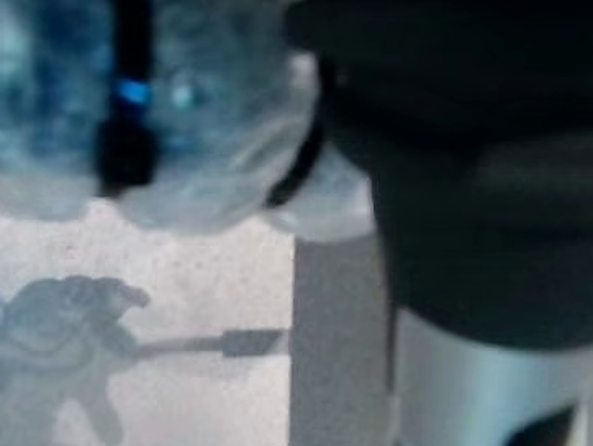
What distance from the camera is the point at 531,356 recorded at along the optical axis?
0.508 ft

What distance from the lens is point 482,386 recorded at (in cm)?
16.3

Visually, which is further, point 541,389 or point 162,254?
point 162,254

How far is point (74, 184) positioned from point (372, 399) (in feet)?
1.375

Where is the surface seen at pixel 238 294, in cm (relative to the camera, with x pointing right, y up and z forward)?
(-5.1, -6.1, 44.3)

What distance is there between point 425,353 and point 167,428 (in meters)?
0.295

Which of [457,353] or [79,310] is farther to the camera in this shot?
[79,310]

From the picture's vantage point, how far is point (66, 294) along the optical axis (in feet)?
1.196

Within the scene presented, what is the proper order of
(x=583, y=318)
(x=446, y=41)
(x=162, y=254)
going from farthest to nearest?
(x=162, y=254) → (x=583, y=318) → (x=446, y=41)

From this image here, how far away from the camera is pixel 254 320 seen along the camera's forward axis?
0.449 metres

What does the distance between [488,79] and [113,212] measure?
32.9 centimetres

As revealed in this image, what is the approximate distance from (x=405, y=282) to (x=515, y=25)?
0.072 metres

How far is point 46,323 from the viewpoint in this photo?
1.158ft

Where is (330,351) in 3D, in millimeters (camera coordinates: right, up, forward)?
(31, -122, 489)

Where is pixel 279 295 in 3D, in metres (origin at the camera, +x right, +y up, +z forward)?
(-0.016, -0.065, 0.466)

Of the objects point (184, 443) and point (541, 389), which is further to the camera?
point (184, 443)

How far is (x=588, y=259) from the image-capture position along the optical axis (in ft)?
0.454

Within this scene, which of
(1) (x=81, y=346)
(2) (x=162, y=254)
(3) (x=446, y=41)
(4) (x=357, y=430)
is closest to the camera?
(3) (x=446, y=41)

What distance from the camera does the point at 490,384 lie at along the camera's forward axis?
0.532ft

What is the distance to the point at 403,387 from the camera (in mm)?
179

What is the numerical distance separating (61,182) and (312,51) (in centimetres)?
8.8

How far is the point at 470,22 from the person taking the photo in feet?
0.395
